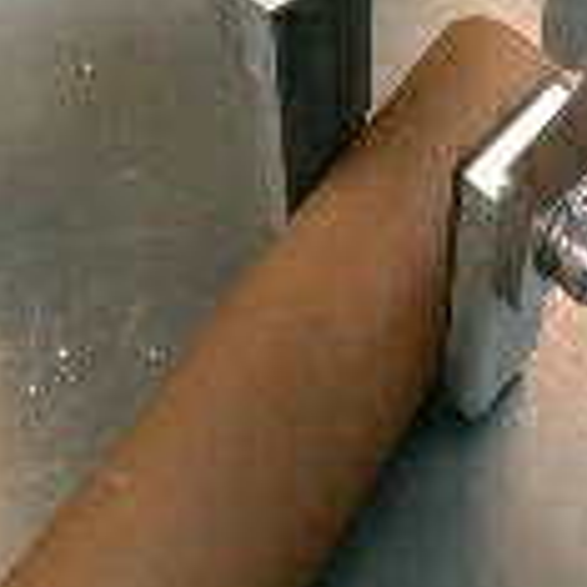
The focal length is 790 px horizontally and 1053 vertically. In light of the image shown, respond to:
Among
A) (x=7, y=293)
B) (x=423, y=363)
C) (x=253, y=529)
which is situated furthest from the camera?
(x=7, y=293)

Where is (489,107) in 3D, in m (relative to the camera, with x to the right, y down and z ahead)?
(0.038, -0.027, 0.154)

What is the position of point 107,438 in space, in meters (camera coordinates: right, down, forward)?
(-0.033, 0.020, 0.142)

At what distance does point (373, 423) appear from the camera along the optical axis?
124 mm

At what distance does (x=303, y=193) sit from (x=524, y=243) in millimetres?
49

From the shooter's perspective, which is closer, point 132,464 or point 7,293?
point 132,464

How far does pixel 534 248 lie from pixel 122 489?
0.225 feet

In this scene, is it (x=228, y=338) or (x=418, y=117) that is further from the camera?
(x=418, y=117)

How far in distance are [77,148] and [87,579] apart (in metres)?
0.09

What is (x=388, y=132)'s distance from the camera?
5.94 inches

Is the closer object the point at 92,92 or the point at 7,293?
the point at 7,293

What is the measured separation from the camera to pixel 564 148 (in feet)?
0.39

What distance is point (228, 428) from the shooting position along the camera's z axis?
4.68 inches

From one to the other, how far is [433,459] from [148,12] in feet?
0.39

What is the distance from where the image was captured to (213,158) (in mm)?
177

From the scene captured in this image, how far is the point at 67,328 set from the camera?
0.510 ft

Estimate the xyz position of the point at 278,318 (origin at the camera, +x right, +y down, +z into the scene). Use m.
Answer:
(-0.002, 0.003, 0.128)

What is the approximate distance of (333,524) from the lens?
0.12m

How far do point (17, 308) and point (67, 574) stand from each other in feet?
0.20

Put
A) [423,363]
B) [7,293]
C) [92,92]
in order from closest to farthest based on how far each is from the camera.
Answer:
[423,363] → [7,293] → [92,92]

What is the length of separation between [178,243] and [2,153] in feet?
0.15

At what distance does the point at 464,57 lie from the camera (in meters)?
0.16

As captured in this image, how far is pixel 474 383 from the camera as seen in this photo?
0.14 meters
